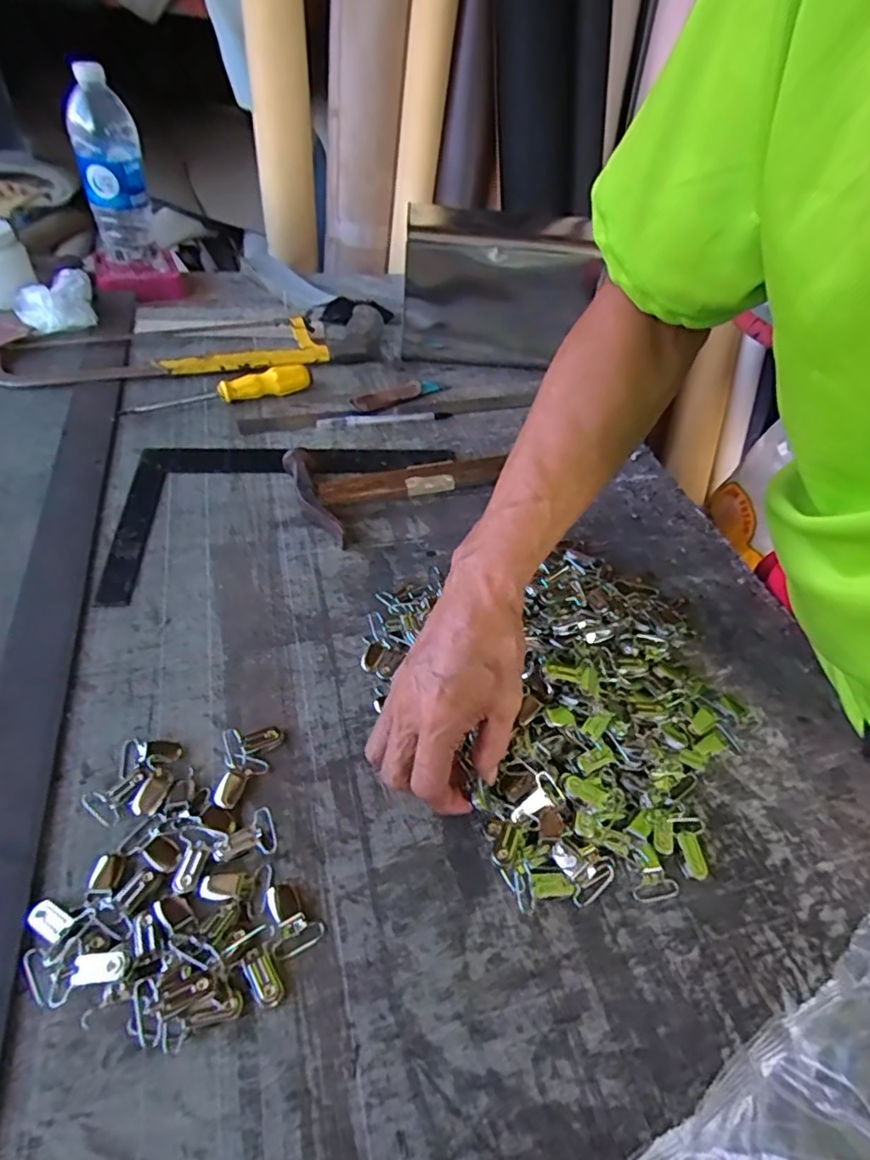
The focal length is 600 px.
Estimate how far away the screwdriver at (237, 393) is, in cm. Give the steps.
Edges: (122, 410), (312, 378)
True size across the line of sight: about 20.9 cm
Apparent size = sqrt((312 - 122)^2 + (410 - 378)^2) = 193 px
Distance = focal length * true size / apparent size = 600 * 20.9 / 193 = 65.0 cm
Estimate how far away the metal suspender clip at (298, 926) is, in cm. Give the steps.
Edges: (287, 884), (287, 960)
True size across the line of sight: about 4.0 cm
Apparent size = 960 - 884 = 76 px
Distance = focal length * true size / apparent size = 600 * 4.0 / 76 = 31.6 cm
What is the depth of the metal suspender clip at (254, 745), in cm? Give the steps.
Edges: (223, 740), (286, 740)
True size across the line of sight: about 4.0 cm
Apparent size = 286 - 223 = 63 px
Distance = focal length * true size / apparent size = 600 * 4.0 / 63 = 38.1 cm
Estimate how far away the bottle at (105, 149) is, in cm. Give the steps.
Edges: (83, 61), (138, 261)
True size across the line of sight: about 26.6 cm
Apparent size = sqrt((138 - 83)^2 + (261 - 61)^2) = 207 px
Distance = focal length * true size / apparent size = 600 * 26.6 / 207 = 77.1 cm
